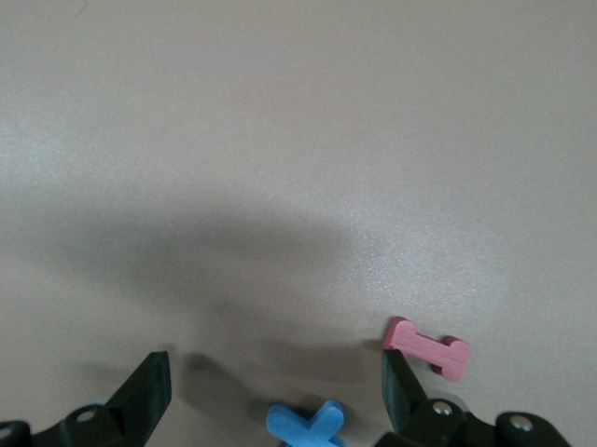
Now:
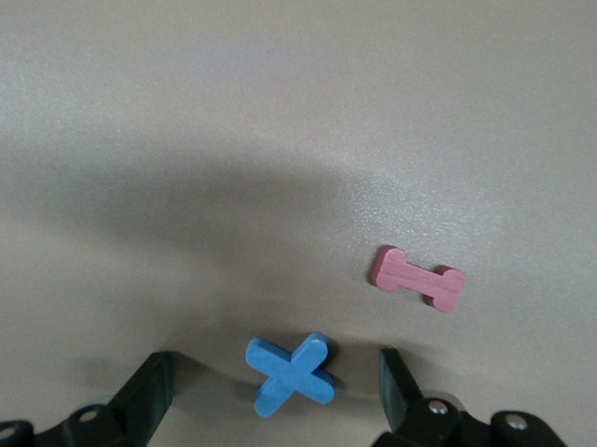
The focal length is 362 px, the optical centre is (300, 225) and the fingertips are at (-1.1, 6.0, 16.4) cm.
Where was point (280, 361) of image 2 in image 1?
[299, 428]
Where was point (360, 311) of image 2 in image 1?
[373, 378]
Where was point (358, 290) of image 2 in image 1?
[371, 358]
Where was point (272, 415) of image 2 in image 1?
out of view
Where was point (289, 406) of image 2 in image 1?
out of view
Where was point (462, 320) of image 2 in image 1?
[469, 389]
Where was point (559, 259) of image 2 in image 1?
[558, 330]
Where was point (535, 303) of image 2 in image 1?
[539, 373]
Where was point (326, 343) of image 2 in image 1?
[342, 410]
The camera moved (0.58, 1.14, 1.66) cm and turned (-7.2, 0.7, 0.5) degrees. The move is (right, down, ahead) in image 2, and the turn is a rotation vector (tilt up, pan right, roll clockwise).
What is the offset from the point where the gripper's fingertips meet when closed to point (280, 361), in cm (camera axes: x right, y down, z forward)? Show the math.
In image 1: (299, 428)
Lens distortion: small
Without the rotation = (299, 428) rotated by (7.2, -0.7, -0.5) degrees = (296, 372)
Parallax in x = 296 − 280 = 16 px
Pixels from centre = 296 − 300 = -4 px
Depth = (focal length × move right − pixels from centre × move ahead) / parallax = (362 × 0.58 − (-4) × 1.66) / 16 = (209.96 − (-6.64)) / 16 = 216.6 / 16 = 13.5 cm
Right of the camera = (x − centre x) × depth / focal length = (280 − 300) × 13.5 / 362 = -0.7 cm
Down from the camera = (y − centre y) × depth / focal length = (361 − 225) × 13.5 / 362 = 5.1 cm
Offset = (right, down, depth) − fingertips = (-0.7, 5.1, 13.5) − (-1.1, 6.0, 16.4) = (0.4, -0.9, -2.9) cm
Between the fingers? maybe
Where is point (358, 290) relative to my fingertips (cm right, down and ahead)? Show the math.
In image 1: (371, 358)
Lens distortion: small
Without the rotation = (371, 358) rotated by (7.2, -0.7, -0.5) degrees = (365, 308)
Parallax in y = 308 − 290 = 18 px
Pixels from centre = 308 − 225 = 83 px
Depth = (focal length × move down − pixels from centre × move ahead) / parallax = (362 × 1.14 − 83 × 1.66) / 18 = (412.68 − 137.78) / 18 = 274.9 / 18 = 15.3 cm
Right of the camera = (x − centre x) × depth / focal length = (358 − 300) × 15.3 / 362 = 2.5 cm
Down from the camera = (y − centre y) × depth / focal length = (290 − 225) × 15.3 / 362 = 2.7 cm
Offset = (right, down, depth) − fingertips = (2.5, 2.7, 15.3) − (-1.1, 6.0, 16.4) = (3.6, -3.3, -1.1) cm
Between the fingers? no
